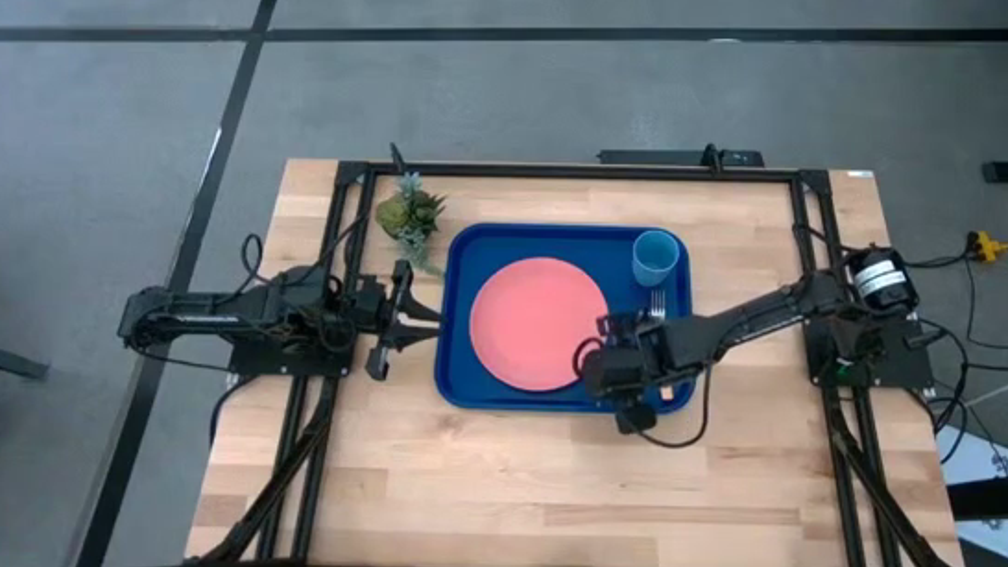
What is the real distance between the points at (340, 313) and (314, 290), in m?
0.076
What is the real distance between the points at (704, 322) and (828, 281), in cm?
15.4
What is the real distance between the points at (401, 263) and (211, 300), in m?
0.282
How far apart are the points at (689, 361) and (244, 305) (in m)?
0.646
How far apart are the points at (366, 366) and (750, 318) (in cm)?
52.0
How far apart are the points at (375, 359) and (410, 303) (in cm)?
9.9
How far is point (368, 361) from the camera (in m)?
0.825
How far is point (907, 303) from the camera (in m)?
0.679
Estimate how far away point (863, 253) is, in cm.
70.2
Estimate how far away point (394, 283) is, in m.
0.908
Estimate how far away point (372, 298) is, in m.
0.818
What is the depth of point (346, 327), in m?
0.869
